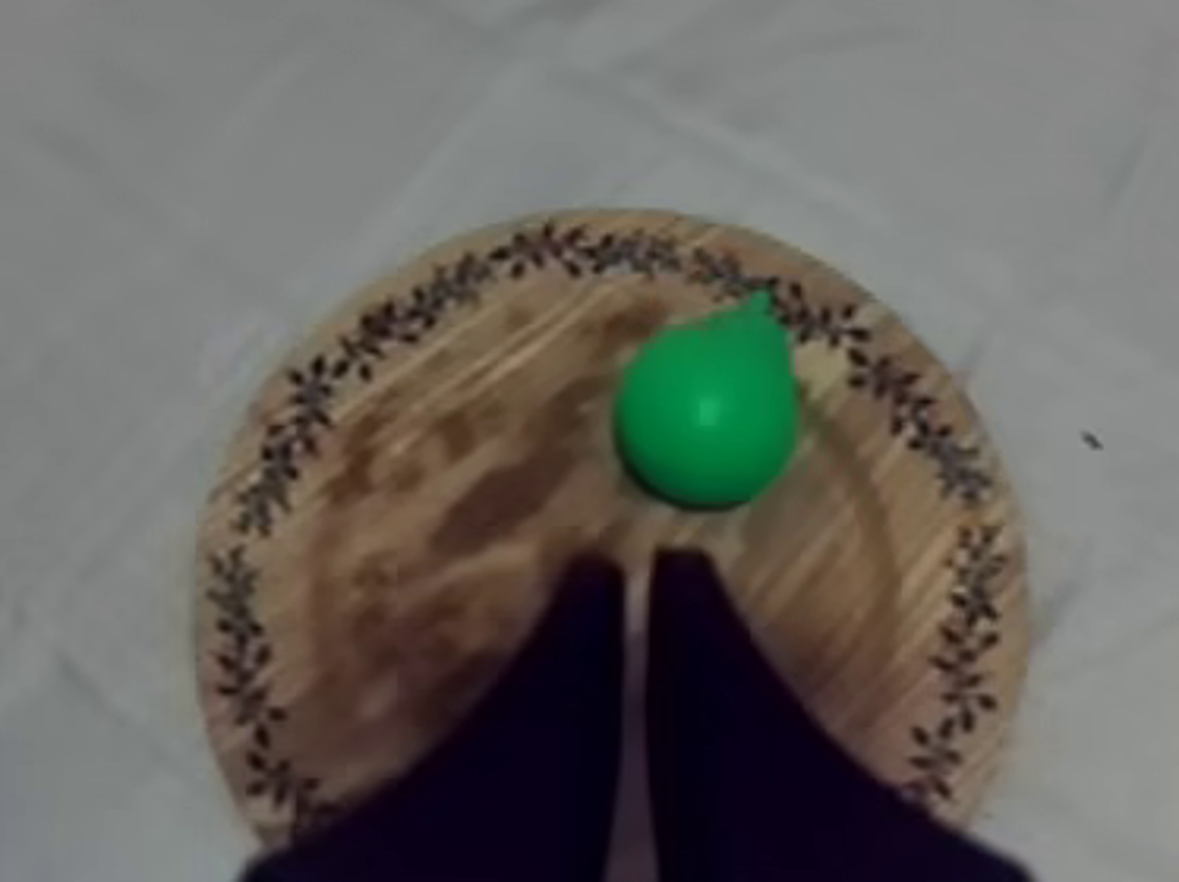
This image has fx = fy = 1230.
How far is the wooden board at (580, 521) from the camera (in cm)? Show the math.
Actual size ≈ 30.5 cm
Opposite edges: (203, 532), (1013, 509)
Size in pixels = sqrt((1013 - 203)^2 + (532 - 509)^2) = 810 px
Distance from the camera = focal length * actual size / size in pixels = 1230 * 30.5 / 810 = 46.3 cm
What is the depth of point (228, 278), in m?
0.496
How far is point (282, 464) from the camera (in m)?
0.450
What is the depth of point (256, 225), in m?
0.507
